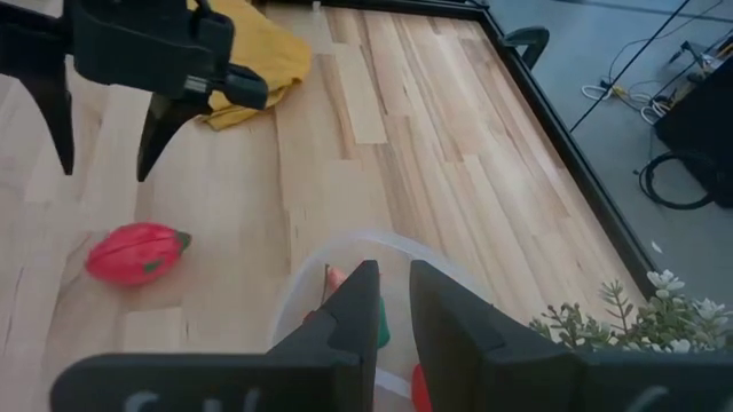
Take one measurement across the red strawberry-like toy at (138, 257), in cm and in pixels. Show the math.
Real size ≈ 4.8 cm
Edges: (138, 223), (138, 284)
Apparent size = 284 - 223 = 61 px
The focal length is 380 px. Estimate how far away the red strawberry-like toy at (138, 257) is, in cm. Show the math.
Depth = focal length · real size / apparent size = 380 · 4.8 / 61 = 29.9 cm
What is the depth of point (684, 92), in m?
2.38
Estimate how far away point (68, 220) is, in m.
0.33
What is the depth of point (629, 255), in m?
0.44
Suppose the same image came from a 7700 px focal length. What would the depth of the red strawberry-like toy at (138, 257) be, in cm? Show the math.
Depth = focal length · real size / apparent size = 7700 · 4.8 / 61 = 605.9 cm
